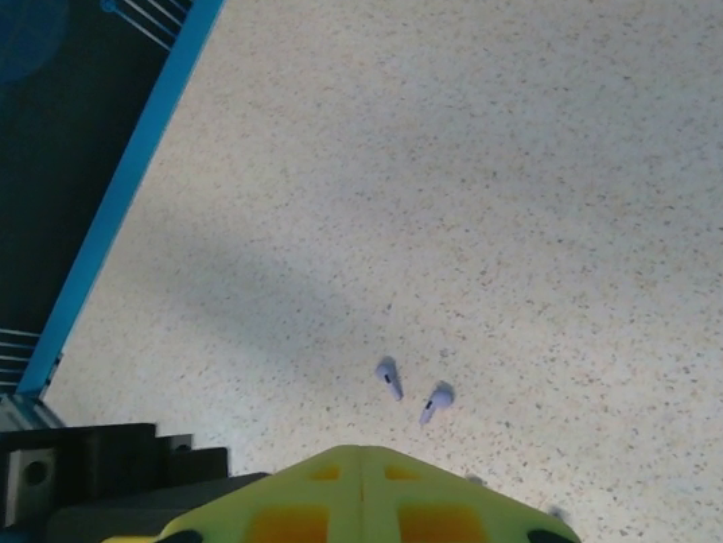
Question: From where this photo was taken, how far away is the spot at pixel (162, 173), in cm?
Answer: I'd estimate 64.9 cm.

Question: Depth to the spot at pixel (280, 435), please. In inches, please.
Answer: 18.9 in, roughly.

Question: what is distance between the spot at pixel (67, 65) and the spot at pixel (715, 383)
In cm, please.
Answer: Best guess: 72.0 cm.

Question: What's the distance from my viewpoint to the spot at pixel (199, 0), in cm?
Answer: 70.9 cm.

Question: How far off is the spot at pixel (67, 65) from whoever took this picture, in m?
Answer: Estimated at 0.623 m.

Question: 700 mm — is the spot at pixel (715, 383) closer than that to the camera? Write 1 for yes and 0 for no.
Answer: 1

